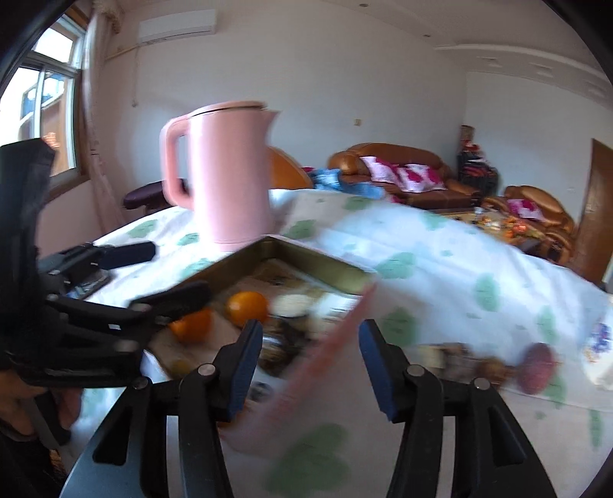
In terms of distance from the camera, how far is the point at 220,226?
34.1 cm

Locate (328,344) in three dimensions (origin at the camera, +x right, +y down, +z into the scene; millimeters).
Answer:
(14, 59, 165)

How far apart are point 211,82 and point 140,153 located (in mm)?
983

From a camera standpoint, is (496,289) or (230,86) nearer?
(496,289)

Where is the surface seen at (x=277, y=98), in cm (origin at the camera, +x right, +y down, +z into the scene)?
(-33.8, -174.2, 201.1)

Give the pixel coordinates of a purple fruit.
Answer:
(538, 368)

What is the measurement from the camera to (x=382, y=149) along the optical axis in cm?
255.1

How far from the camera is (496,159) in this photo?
2.77 meters

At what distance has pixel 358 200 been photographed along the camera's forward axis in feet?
1.31

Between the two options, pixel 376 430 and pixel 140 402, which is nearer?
pixel 140 402

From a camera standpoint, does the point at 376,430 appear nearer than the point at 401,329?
Yes

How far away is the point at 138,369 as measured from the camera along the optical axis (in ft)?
0.23

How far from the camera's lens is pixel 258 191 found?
0.34 metres

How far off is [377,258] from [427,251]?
79 mm

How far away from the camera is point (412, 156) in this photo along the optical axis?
2721 mm

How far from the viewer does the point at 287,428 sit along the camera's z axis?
139mm

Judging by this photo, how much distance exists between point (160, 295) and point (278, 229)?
324 mm

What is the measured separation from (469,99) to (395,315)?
4.94m
